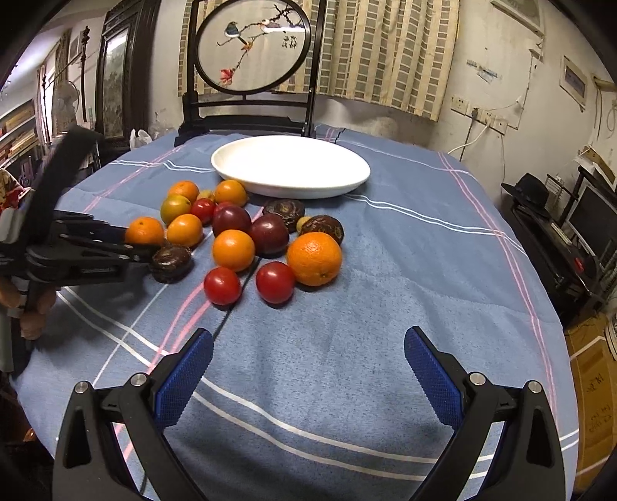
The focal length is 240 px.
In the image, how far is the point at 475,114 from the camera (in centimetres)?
79.5

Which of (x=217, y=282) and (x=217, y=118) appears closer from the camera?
(x=217, y=282)

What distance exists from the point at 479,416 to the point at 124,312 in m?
0.236

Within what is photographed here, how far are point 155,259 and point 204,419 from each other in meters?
0.140

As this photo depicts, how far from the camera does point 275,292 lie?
0.175 m

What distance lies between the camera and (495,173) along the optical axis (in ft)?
3.037

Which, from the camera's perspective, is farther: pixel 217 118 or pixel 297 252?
pixel 217 118

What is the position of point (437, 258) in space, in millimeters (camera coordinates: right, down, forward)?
(146, -4, 245)

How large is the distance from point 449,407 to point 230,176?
0.992 feet

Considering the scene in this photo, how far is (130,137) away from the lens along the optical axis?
1.089 metres

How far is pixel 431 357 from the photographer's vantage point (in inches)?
3.19

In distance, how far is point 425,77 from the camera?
703 mm

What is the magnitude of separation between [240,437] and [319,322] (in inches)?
4.03

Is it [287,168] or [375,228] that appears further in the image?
[287,168]

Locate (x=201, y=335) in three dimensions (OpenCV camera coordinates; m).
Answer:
(-0.050, 0.034, 0.097)

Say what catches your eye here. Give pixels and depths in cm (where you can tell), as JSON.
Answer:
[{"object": "monitor", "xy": [590, 220]}, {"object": "blue striped cloth", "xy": [386, 308], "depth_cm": 18.9}]

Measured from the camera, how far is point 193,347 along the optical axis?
87 mm

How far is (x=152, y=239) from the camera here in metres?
0.193
